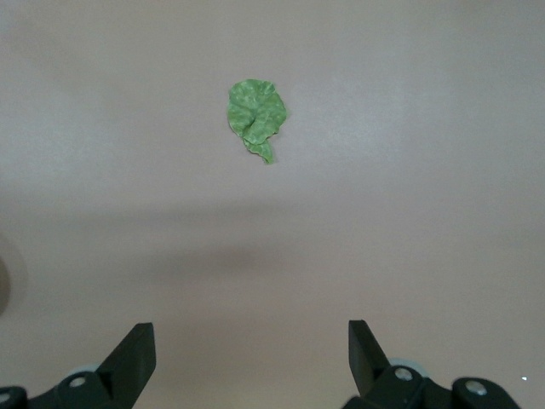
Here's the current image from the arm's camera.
Estimate the distance between the camera and the spot at pixel 137,308. [millimetres] 639 millimetres
how far apart the spot at pixel 468,312 and the spot at pixel 106,231
[millimetres] 698 millimetres
What's the spatial distance between the spot at pixel 419,209 and the spot at pixel 370,217? [millimetres] 89 millimetres
